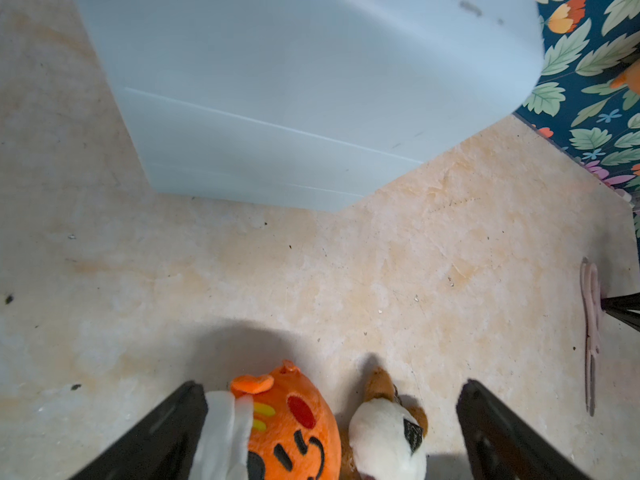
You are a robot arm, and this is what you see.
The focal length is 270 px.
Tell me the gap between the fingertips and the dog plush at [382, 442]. 12.6 centimeters
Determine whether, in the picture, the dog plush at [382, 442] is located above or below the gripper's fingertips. below
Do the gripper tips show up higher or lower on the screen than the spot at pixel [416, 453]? higher
